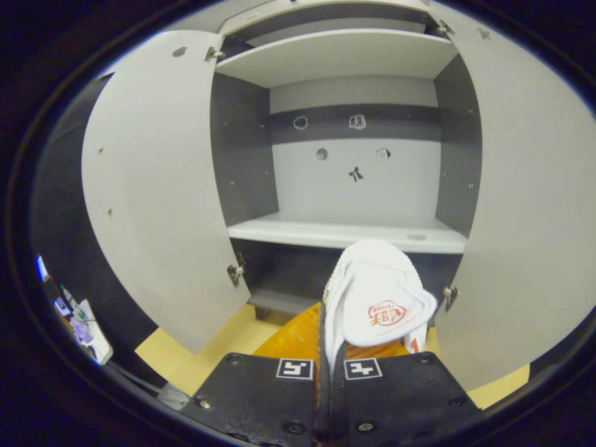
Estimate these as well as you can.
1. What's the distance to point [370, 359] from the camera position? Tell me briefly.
It's 6.3 cm away.
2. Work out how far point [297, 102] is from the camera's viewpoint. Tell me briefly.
It's 46.7 cm away.
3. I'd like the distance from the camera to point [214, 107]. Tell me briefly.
Point [214, 107] sits about 32.0 cm away.
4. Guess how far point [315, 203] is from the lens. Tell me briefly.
About 57.7 cm from the camera.
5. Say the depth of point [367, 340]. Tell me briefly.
9.2 cm or so.
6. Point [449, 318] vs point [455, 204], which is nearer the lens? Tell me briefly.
Point [449, 318] is closer to the camera.
